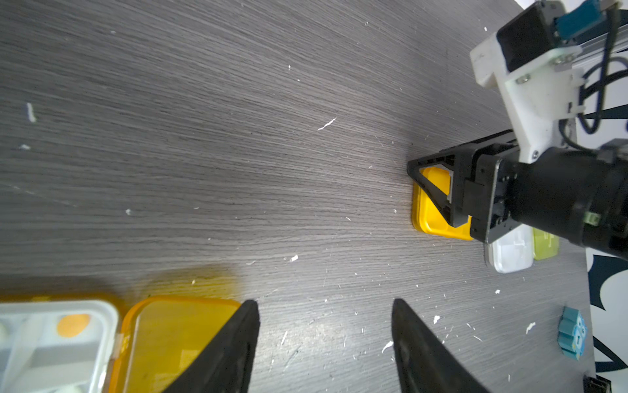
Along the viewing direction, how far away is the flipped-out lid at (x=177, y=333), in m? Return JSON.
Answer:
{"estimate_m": 0.133}
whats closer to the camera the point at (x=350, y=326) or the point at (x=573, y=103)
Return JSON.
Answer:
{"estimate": "point at (x=573, y=103)"}
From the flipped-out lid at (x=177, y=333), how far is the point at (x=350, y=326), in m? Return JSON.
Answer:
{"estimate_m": 0.138}
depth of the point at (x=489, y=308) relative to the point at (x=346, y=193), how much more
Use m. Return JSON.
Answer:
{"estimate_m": 0.095}
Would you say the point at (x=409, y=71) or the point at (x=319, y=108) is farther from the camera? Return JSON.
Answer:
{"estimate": "point at (x=409, y=71)"}
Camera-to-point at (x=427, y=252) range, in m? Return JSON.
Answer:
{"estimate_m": 0.258}
